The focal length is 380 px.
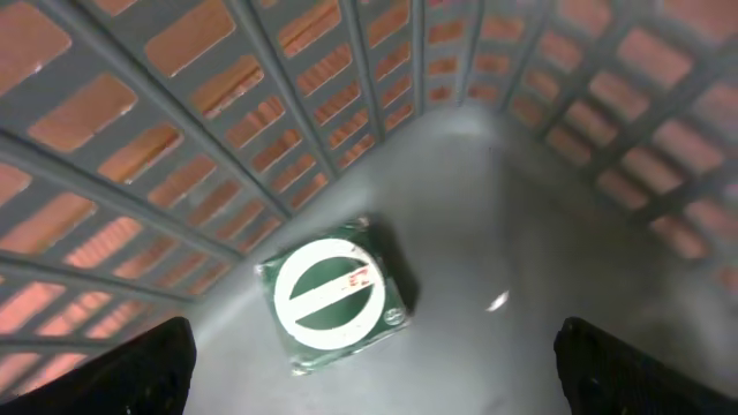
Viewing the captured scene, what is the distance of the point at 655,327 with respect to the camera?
7.81 inches

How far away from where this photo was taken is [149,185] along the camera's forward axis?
13.3 cm

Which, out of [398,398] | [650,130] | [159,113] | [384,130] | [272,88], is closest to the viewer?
[159,113]

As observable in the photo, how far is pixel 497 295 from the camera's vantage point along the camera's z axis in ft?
0.693

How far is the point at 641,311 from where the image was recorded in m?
0.202

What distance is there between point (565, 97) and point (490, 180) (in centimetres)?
6.2

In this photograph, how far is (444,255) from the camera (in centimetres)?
22.0

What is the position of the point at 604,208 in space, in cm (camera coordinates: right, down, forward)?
(13.4, 0.0, 21.5)

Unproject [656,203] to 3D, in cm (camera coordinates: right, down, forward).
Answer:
(14.6, -0.2, 19.0)

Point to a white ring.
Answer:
(333, 302)

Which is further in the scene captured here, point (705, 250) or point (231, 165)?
point (705, 250)

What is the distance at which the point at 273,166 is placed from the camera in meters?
0.175

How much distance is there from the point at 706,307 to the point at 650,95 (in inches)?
4.76

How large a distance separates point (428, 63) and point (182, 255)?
156mm

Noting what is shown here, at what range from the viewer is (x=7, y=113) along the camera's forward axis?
0.089 m

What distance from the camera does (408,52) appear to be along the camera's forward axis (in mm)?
183

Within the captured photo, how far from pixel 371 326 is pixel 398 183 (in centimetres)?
8.9

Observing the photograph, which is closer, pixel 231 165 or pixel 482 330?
pixel 231 165
